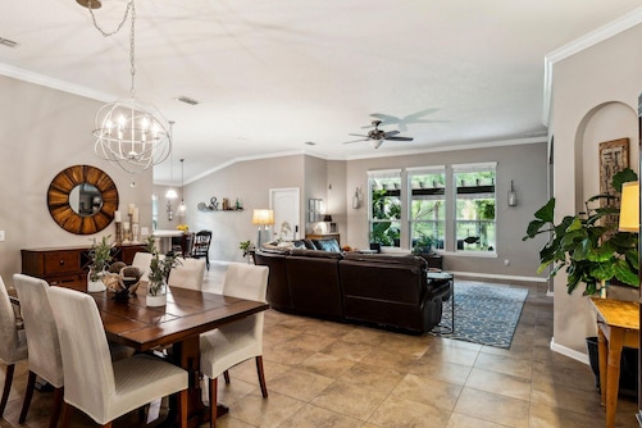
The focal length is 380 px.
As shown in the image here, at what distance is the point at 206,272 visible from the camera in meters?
8.90

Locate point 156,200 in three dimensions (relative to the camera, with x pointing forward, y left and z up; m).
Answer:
(12.32, 5.46, 0.45)

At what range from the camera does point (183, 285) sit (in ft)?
11.1

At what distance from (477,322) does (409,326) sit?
1230 millimetres

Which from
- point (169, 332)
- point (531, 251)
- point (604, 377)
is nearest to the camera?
point (169, 332)

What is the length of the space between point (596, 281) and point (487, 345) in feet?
4.23

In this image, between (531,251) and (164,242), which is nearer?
(531,251)

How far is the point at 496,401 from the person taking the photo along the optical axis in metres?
2.97

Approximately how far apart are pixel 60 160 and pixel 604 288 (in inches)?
220

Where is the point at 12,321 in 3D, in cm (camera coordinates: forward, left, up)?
(247, 214, -74)

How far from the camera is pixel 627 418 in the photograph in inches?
110

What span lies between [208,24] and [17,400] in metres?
3.31

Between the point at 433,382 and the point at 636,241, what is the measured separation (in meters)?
1.84

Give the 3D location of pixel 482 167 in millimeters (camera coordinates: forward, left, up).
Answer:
(8582, -3420, 998)

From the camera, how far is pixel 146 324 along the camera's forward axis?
6.95 ft

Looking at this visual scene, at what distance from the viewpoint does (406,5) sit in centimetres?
308

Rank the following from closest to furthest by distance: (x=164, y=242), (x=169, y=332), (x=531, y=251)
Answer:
(x=169, y=332)
(x=531, y=251)
(x=164, y=242)

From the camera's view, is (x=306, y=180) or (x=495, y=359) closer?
(x=495, y=359)

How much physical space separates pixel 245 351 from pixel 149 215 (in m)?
3.32

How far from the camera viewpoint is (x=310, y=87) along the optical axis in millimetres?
4923

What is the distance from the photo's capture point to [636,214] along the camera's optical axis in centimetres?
251

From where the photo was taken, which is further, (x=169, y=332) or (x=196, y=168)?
(x=196, y=168)

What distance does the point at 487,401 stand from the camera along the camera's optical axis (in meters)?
2.97
